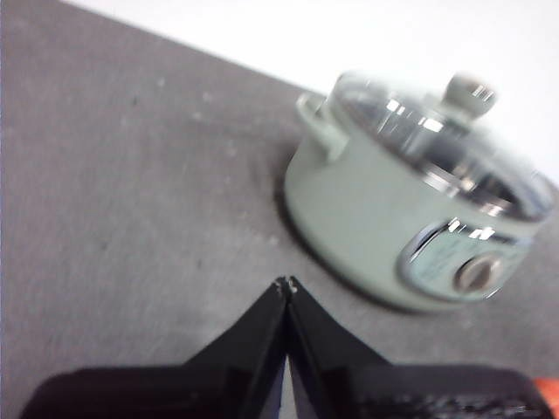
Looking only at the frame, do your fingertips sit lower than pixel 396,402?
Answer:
No.
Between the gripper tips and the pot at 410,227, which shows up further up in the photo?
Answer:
The pot at 410,227 is further up in the photo.
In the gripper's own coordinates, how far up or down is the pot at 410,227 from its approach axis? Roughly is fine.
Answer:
The TCP, moving up or down in the tool frame to center on the pot at 410,227, needs to go 5 centimetres down.
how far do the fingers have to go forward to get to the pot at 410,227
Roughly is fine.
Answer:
The fingertips would come level with the pot at 410,227 after a forward move of 18 centimetres.
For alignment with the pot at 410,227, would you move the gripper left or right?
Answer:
To reach the pot at 410,227, the hand has to go right.
